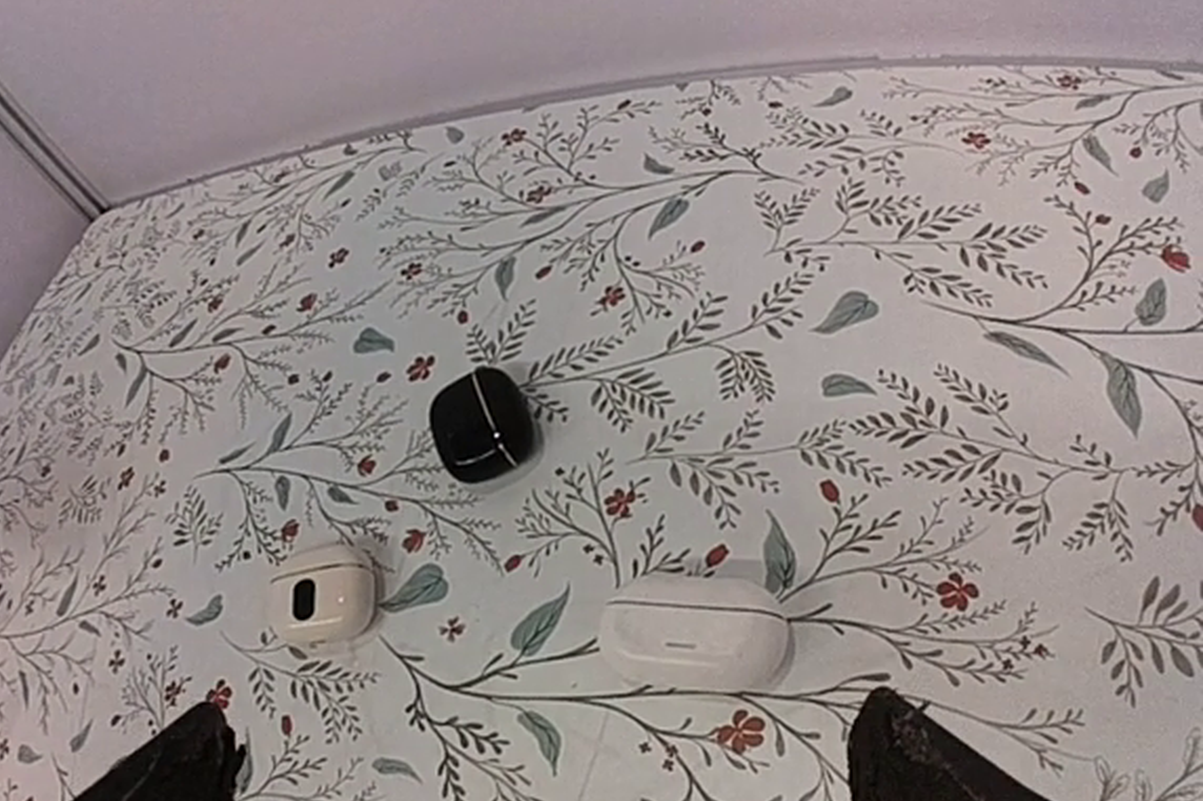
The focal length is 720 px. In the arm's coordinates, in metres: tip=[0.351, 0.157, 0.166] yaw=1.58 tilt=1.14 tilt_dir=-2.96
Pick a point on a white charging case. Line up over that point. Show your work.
White charging case: pixel (678, 633)
Where the gripper would land: (713, 799)
Error right in the picture ≈ -0.002 m
Error up in the picture ≈ 0.055 m
Picture right, in the arm's axes = (cos(yaw), sin(yaw)) = (cos(1.58), sin(1.58)) = (-0.009, 1.000)
Picture up, in the arm's axes = (-sin(yaw), cos(yaw)) = (-1.000, -0.009)
Move = error right × picture right + error up × picture up = -0.002 × (-0.009, 1.000) + 0.055 × (-1.000, -0.009) = (-0.055, -0.002) m
New position = tip + move = (0.351, 0.157) + (-0.055, -0.002) = (0.296, 0.155) m
Length of the move = √((-0.055)² + (-0.002)²) = 0.055 m
Lined up before the move (within 0.02 m)? 0.055 ≥ 0.02, so no
